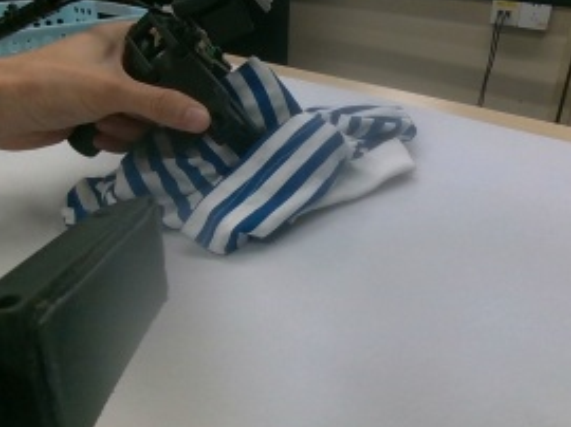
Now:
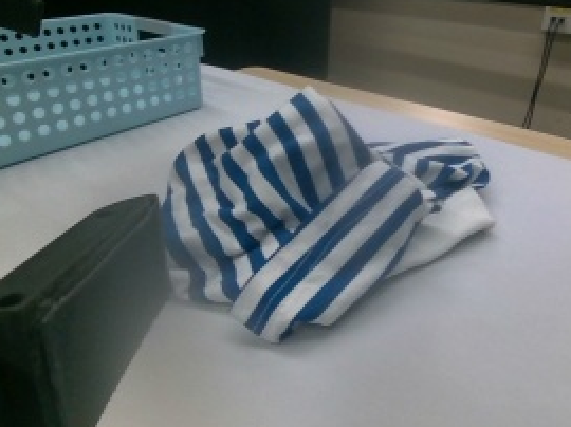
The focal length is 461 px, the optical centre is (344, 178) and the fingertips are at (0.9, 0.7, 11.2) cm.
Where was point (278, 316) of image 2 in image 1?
[220, 229]
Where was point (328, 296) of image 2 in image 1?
[263, 214]
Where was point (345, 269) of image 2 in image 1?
[279, 194]
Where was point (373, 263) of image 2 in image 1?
[302, 189]
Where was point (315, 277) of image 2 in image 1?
[252, 201]
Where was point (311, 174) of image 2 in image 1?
[253, 125]
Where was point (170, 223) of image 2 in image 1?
[134, 169]
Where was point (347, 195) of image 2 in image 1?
[278, 136]
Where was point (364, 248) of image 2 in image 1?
[294, 178]
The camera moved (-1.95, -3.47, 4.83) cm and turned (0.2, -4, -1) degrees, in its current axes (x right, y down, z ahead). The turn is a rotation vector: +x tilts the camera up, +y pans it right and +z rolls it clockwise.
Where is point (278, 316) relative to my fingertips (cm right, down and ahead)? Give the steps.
In image 1: (220, 229)
Lens distortion: small
With the camera's turn undone = (220, 229) rotated by (-0.2, 4, 1) degrees = (253, 228)
Parallax in y = 228 - 316 = -88 px
Pixels from centre = 228 - 178 = 50 px
Depth = (focal length × move down - pixels from centre × move ahead) / parallax = (461 × (-3.47) - 50 × 4.83) / (-88) = (-1599.67 - 241.5) / (-88) = -1841.17 / (-88) = 20.9 cm
Right of the camera = (x - centre x) × depth / focal length = (278 - 344) × 20.9 / 461 = -3.0 cm
Down from the camera = (y - centre y) × depth / focal length = (316 - 178) × 20.9 / 461 = 6.3 cm
Offset = (right, down, depth) - fingertips = (-3.0, 6.3, 20.9) - (0.9, 0.7, 11.2) = (-3.9, 5.6, 9.7) cm
Is that point where the fingertips would close? no
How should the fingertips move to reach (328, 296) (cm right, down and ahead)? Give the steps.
In image 1: (263, 214)
Lens distortion: small
With the camera's turn undone = (263, 214) rotated by (-0.2, 4, 1) degrees = (295, 214)
Parallax in y = 214 - 296 = -82 px
Pixels from centre = 214 - 178 = 36 px
Depth = (focal length × move down - pixels from centre × move ahead) / parallax = (461 × (-3.47) - 36 × 4.83) / (-82) = (-1599.67 - 173.88) / (-82) = -1773.55 / (-82) = 21.6 cm
Right of the camera = (x - centre x) × depth / focal length = (328 - 344) × 21.6 / 461 = -0.7 cm
Down from the camera = (y - centre y) × depth / focal length = (296 - 178) × 21.6 / 461 = 5.5 cm
Offset = (right, down, depth) - fingertips = (-0.7, 5.5, 21.6) - (0.9, 0.7, 11.2) = (-1.6, 4.8, 10.4) cm
Is that point where the fingertips would close? no
